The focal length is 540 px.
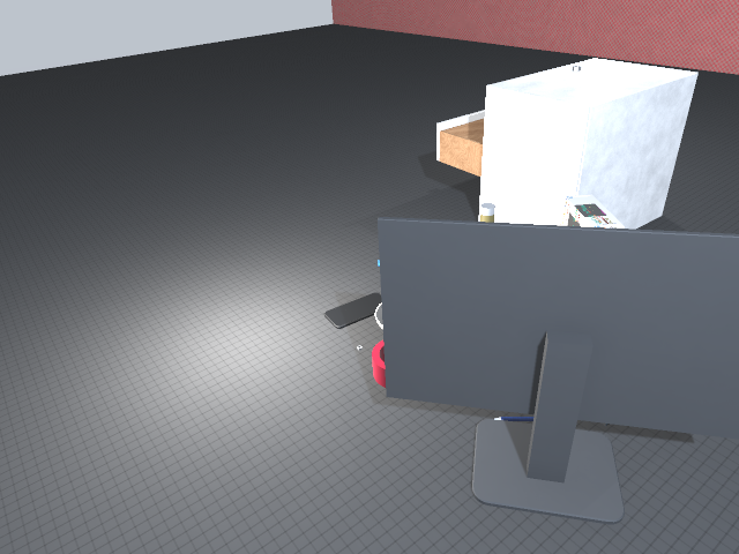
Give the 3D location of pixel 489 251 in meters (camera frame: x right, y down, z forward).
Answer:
(0.150, -0.033, 0.681)

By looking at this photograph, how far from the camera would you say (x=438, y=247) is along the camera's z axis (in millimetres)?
695

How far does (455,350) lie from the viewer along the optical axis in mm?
777

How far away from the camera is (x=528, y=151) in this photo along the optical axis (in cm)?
135.3

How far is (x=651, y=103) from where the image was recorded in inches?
51.53

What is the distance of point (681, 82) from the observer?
1.351 m

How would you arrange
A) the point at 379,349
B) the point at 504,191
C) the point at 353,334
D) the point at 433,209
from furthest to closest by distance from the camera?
1. the point at 433,209
2. the point at 504,191
3. the point at 353,334
4. the point at 379,349

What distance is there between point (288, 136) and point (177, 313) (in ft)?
4.403

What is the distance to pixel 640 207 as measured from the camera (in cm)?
149.1

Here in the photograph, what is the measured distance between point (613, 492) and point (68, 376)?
3.420ft

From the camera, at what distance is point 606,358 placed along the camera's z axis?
0.728 metres

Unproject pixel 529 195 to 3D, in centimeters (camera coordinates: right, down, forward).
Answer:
(41.2, -21.0, 139.9)

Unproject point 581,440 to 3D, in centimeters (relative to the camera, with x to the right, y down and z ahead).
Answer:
(35.2, 27.1, 90.2)

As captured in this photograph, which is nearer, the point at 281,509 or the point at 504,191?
the point at 281,509

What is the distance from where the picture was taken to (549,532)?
778mm

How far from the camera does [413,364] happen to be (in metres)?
0.808

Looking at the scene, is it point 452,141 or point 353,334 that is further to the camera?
point 452,141

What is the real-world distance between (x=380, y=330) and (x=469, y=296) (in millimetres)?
496

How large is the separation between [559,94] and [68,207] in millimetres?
1619

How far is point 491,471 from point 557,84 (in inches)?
38.21

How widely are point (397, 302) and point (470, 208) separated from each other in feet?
3.340

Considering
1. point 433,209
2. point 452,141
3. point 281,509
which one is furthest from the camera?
point 433,209

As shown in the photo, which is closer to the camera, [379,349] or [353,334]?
[379,349]
